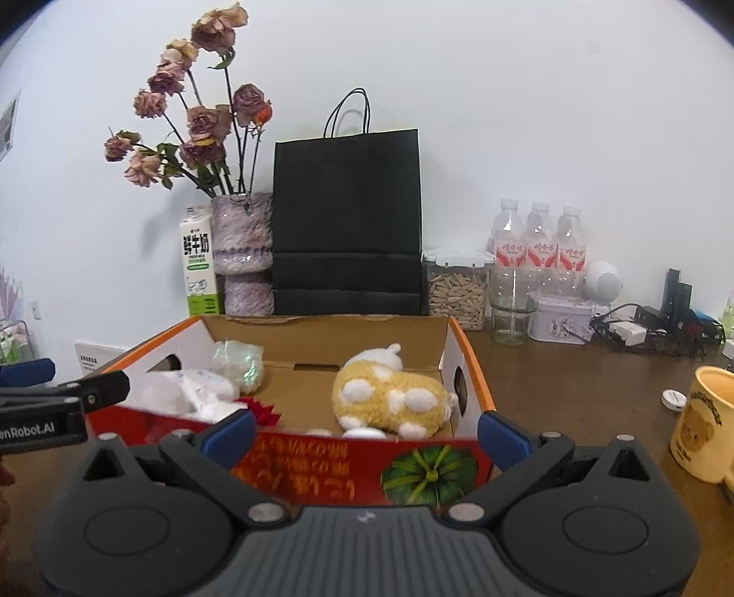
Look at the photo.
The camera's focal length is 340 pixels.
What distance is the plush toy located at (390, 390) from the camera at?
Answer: The plush toy located at (390, 390) sits about 27.5 cm away.
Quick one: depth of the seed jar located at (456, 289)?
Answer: 52.6 cm from the camera.
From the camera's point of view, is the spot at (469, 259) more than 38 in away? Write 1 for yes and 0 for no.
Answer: 0
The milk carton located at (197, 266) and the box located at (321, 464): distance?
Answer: 56.9 cm
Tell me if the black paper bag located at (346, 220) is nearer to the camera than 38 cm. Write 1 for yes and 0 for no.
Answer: 0
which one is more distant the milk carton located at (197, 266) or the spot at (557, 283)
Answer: The milk carton located at (197, 266), I'd say.
